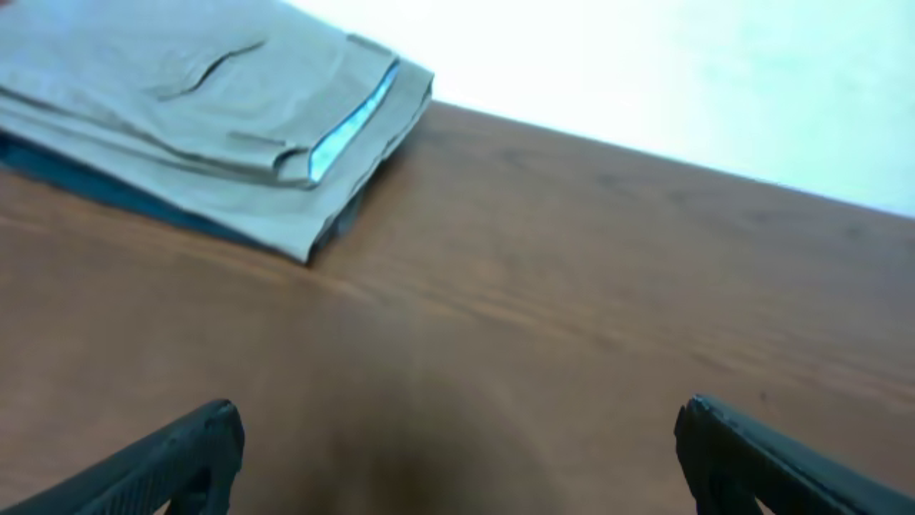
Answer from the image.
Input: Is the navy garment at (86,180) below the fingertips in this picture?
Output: nope
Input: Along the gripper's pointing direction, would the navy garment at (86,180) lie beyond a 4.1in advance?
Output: yep
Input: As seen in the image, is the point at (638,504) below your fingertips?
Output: yep
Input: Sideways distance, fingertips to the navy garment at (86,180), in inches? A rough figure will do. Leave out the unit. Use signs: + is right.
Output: -10
